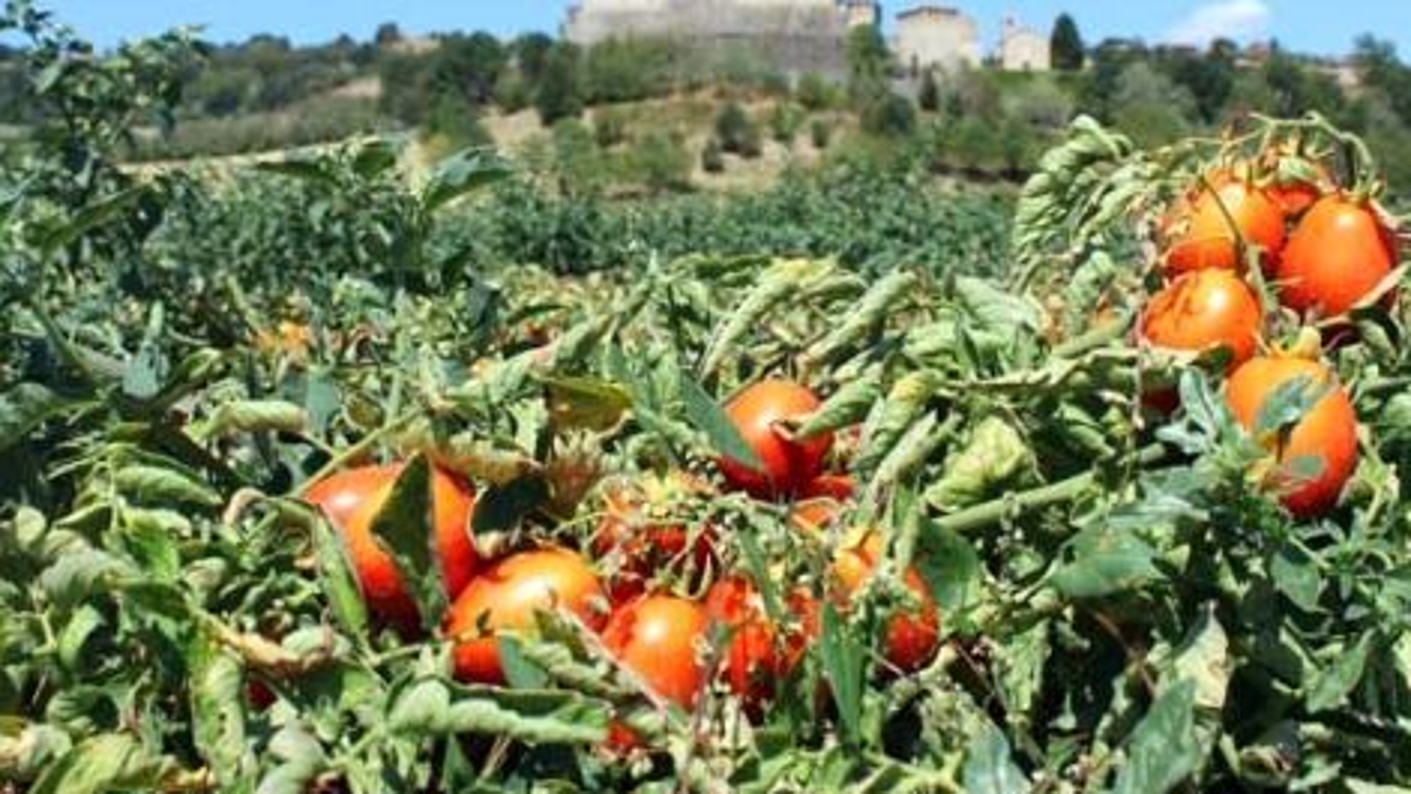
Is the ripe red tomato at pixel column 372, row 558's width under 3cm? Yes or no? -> No
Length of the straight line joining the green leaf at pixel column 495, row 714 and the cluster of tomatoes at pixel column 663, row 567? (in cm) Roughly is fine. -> ~13cm
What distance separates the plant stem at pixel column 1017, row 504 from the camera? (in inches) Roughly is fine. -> ~36in
